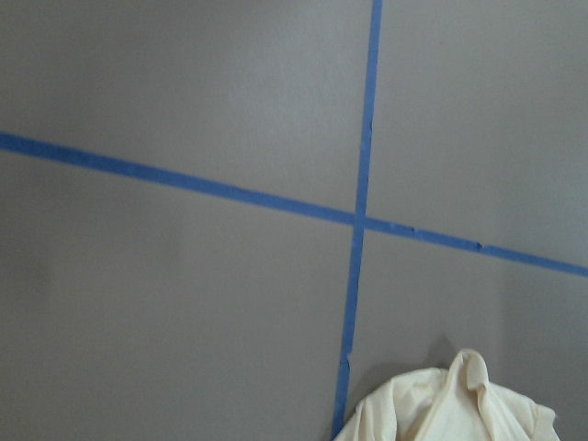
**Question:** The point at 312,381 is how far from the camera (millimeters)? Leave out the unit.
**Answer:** 288

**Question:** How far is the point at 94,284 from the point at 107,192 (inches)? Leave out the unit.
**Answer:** 2.0

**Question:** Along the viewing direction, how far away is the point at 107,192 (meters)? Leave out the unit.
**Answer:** 0.241

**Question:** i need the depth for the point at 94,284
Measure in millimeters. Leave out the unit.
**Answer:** 232

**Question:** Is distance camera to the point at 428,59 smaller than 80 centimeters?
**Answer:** yes

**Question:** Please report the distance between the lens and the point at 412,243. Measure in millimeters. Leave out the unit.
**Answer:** 340

